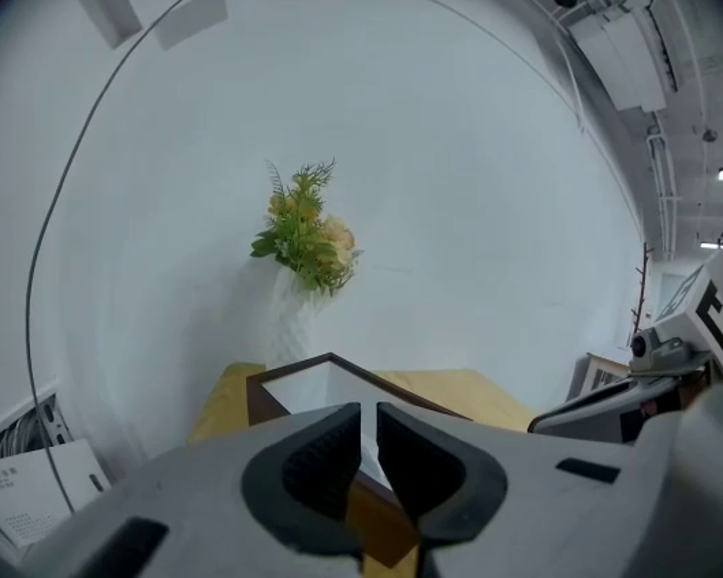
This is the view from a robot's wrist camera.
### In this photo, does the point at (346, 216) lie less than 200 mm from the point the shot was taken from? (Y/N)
N

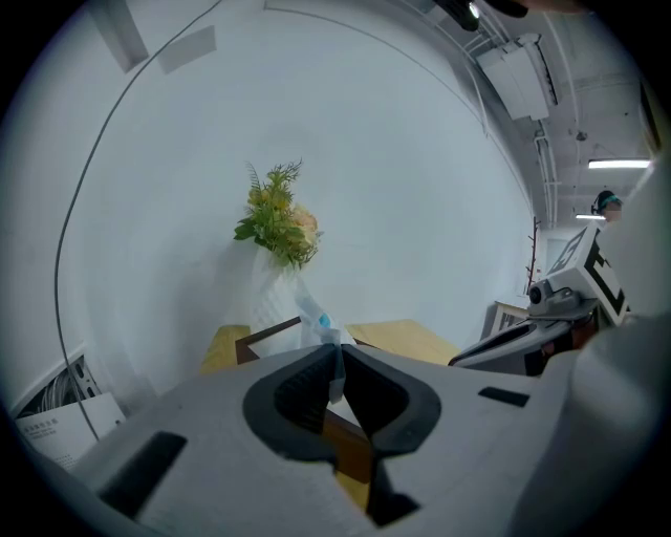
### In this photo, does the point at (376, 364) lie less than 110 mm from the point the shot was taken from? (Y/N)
Y

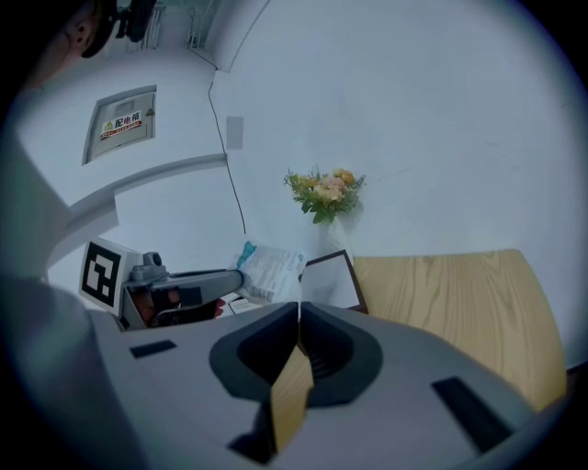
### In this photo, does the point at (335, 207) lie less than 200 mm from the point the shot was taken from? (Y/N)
N

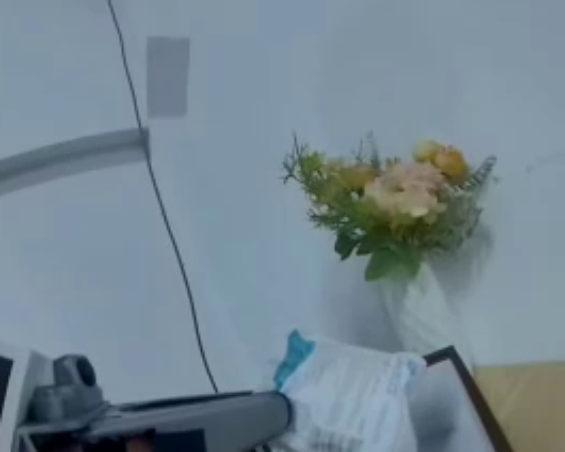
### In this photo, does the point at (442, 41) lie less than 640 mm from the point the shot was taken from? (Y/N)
Y

